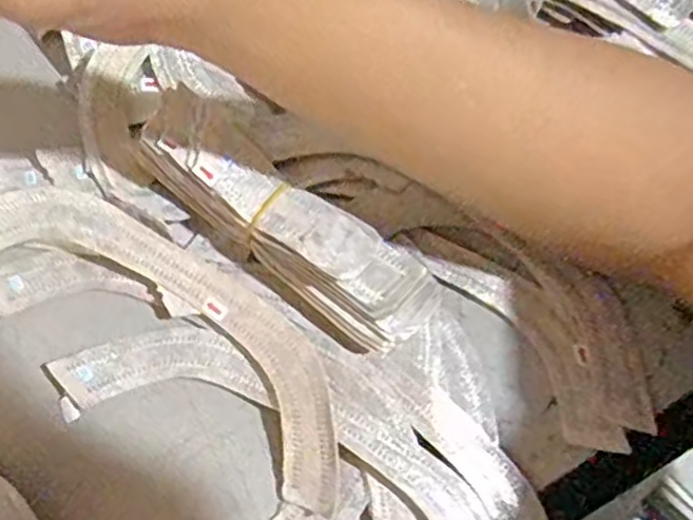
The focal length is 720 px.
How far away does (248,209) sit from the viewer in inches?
12.30

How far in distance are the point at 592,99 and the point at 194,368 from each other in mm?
190

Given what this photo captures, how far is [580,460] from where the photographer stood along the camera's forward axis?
0.33m

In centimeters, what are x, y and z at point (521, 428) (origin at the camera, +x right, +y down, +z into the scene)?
(7.4, 7.5, 33.2)

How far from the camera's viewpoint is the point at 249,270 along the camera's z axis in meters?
0.33

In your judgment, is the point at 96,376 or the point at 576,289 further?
the point at 576,289

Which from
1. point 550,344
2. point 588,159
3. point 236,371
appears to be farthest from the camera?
point 550,344

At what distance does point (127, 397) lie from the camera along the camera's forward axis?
30.6 cm

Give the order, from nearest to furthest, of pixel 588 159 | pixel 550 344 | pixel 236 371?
pixel 588 159 < pixel 236 371 < pixel 550 344

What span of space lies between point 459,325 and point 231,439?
0.12 m

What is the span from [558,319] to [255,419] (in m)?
0.15

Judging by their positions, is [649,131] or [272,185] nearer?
[649,131]

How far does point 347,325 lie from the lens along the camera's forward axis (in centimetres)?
31.9

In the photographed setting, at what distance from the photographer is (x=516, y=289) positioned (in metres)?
0.36

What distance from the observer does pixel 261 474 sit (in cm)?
30.4

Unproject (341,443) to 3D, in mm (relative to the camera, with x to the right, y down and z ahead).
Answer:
(-4, 77, 300)

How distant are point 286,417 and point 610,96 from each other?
17.4 cm

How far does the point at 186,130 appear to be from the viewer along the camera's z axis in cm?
31.6

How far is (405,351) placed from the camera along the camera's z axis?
32.2 cm

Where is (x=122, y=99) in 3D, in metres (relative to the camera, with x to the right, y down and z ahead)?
(-0.116, -0.082, 0.362)

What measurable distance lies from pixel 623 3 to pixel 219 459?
29.1cm

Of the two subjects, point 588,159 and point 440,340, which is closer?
point 588,159

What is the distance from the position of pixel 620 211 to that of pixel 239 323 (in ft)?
0.51
